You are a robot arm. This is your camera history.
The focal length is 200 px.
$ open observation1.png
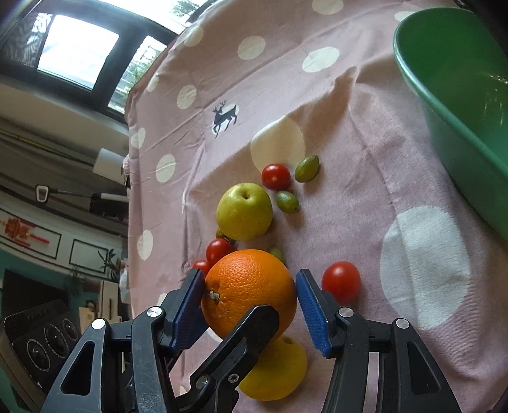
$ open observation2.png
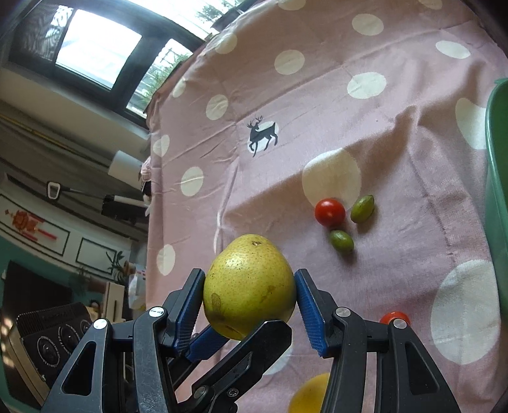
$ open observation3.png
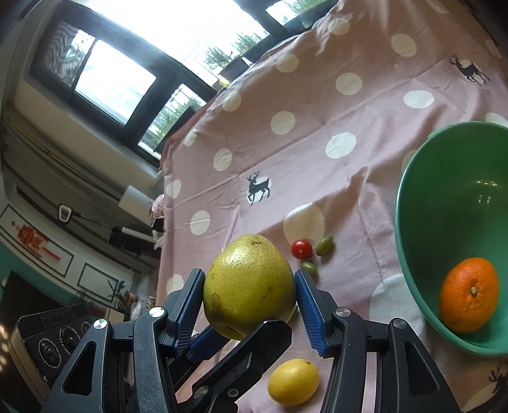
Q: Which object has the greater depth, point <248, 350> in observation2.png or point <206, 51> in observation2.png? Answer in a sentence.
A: Point <206, 51> in observation2.png is deeper.
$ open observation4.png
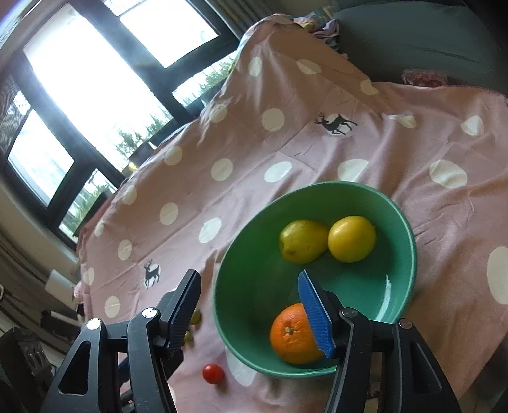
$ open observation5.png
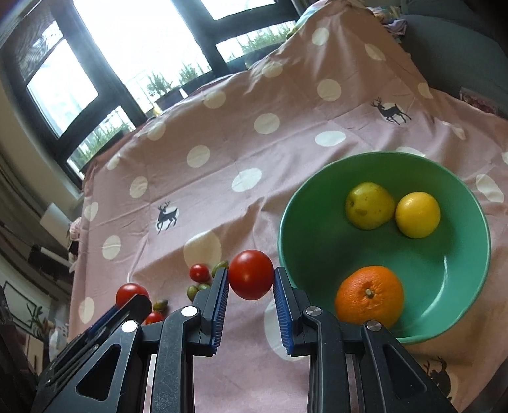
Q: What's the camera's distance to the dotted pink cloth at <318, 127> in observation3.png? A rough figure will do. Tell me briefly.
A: 41 centimeters.
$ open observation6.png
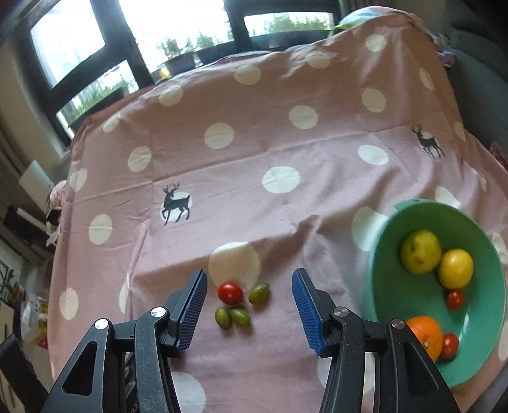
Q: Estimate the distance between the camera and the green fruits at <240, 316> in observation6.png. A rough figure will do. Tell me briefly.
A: Close to 20 centimeters.
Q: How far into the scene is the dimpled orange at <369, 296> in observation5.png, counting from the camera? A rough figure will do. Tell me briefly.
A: About 13 centimeters from the camera.
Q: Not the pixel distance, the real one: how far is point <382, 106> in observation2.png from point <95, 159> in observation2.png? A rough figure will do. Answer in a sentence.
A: It's about 152 centimeters.
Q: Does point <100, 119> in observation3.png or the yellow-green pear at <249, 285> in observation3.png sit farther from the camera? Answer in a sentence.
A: Point <100, 119> in observation3.png is more distant.
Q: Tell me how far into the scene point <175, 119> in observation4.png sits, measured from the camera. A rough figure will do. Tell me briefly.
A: Roughly 111 centimeters from the viewpoint.
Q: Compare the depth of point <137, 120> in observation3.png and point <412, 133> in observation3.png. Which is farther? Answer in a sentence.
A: Point <137, 120> in observation3.png sits farther back.
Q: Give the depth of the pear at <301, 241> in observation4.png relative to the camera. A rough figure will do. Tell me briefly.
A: Somewhere near 22 centimeters.
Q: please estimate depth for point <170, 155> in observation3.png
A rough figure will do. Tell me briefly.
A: Around 70 centimeters.
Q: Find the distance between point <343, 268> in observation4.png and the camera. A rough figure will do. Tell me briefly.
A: Around 21 centimeters.
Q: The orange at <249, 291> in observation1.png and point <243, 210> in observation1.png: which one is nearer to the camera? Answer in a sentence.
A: The orange at <249, 291> in observation1.png is nearer the lens.
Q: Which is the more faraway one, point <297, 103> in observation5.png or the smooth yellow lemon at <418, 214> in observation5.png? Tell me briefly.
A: Farther: point <297, 103> in observation5.png
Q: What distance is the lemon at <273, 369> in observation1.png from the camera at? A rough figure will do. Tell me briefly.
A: Looks like 10 centimeters.
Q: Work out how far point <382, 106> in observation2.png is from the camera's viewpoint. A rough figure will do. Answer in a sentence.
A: It's 20 centimeters away.
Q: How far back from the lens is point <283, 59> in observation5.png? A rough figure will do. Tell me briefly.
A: Close to 49 centimeters.
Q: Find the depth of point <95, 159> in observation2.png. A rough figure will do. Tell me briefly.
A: Somewhere near 105 centimeters.
